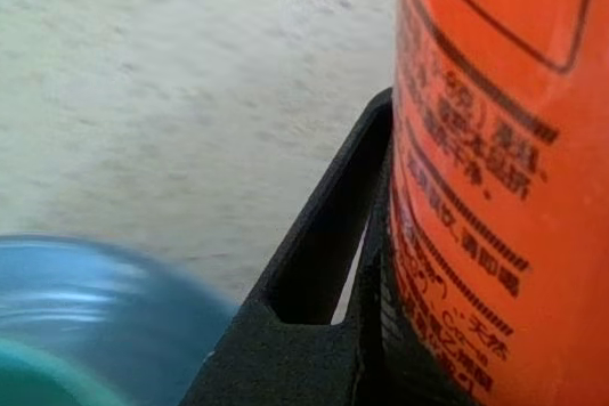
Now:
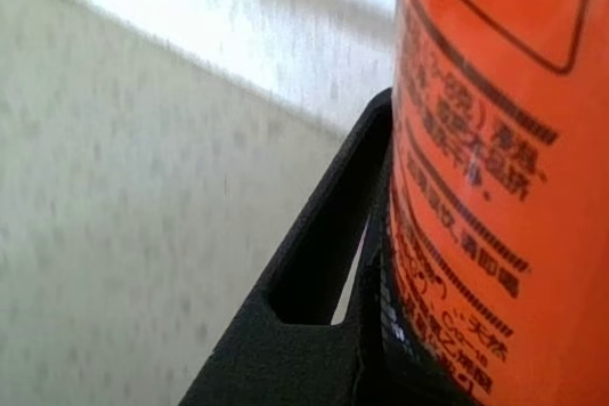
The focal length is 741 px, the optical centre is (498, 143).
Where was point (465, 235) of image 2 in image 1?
on the gripper
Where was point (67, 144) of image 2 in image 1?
[192, 11]
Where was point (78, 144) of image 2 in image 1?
[201, 10]
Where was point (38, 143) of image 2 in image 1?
[165, 10]
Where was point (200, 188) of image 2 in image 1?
[318, 50]
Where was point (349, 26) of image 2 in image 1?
out of view
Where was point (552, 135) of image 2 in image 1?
on the gripper
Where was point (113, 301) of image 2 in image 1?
[268, 150]
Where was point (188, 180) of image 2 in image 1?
[307, 43]
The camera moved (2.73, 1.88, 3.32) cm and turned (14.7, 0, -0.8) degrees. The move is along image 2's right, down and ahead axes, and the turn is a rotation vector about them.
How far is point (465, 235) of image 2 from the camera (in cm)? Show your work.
In image 1: it moves with the camera, so can't triangulate
Depth: about 6.3 cm
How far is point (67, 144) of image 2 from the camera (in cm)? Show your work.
In image 1: (192, 11)
Lens distortion: small
Without the rotation = (192, 11) rotated by (-14.7, 0, 0.8) degrees = (197, 198)
Disparity in x = 197 - 67 = 130 px
Pixels from centre = 197 - 498 = -301 px
Depth = (focal length * move right - pixels from centre * move ahead) / disparity = (741 * 2.73 - (-301) * 3.32) / 130 = (2022.93 - (-999.32)) / 130 = 3022.25 / 130 = 23.2 cm
